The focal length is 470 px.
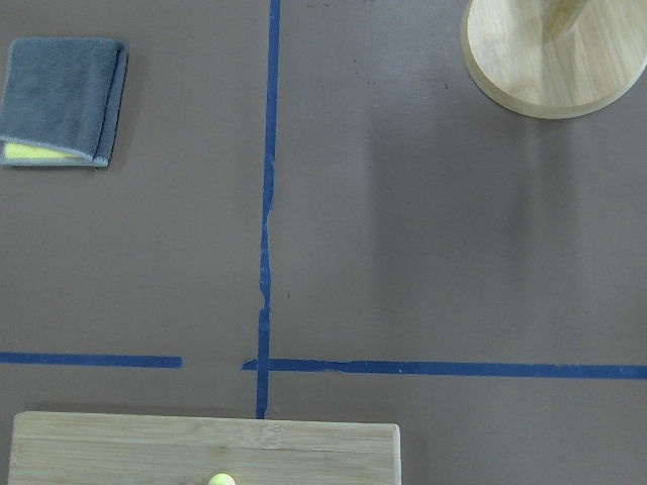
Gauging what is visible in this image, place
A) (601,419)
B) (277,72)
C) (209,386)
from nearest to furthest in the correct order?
(601,419), (209,386), (277,72)

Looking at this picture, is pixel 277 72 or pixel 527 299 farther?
pixel 277 72

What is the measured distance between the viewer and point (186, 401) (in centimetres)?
39.7

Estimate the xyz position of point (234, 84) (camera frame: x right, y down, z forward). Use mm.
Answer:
(-85, -146, 436)

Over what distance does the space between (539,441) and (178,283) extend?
0.318 m

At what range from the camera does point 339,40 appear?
425 millimetres

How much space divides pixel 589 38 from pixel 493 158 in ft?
0.399

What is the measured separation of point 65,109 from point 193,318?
0.775ft

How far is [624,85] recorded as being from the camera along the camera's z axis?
0.370 m

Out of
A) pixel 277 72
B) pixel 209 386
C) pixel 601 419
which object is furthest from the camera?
pixel 277 72

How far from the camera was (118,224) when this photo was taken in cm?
43.3

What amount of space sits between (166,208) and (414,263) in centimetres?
22.8

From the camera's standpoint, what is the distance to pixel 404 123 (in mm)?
403

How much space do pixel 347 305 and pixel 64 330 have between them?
261 mm

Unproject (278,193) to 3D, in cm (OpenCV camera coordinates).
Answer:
(-4.1, -4.2, 41.2)

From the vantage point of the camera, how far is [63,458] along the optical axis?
392mm

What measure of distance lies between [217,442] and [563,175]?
1.147ft

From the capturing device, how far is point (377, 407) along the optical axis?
1.218 feet

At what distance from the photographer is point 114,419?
15.34 inches

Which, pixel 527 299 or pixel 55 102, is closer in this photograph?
pixel 527 299

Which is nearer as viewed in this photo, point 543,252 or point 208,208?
point 543,252

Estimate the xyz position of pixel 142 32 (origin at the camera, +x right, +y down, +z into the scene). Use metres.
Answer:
(-0.180, -0.206, 0.461)

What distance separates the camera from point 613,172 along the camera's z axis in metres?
0.370
